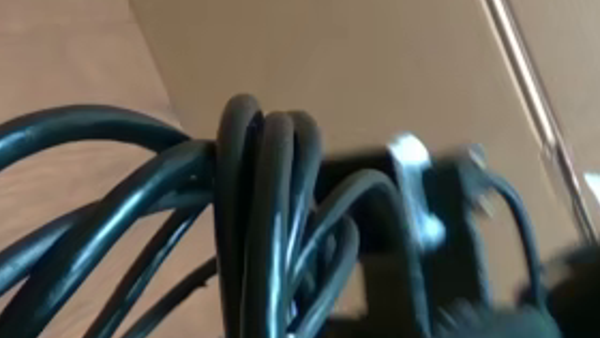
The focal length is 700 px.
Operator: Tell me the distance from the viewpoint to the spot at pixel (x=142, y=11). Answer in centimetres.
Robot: 93.6 centimetres
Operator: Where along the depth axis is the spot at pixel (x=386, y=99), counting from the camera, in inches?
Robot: 34.0 inches
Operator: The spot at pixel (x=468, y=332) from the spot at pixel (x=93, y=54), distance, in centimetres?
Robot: 70.1 centimetres
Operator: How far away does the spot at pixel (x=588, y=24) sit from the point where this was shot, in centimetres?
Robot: 77.8 centimetres
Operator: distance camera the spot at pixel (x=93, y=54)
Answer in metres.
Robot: 0.814 metres
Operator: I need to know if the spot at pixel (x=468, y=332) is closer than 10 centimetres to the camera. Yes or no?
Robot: no
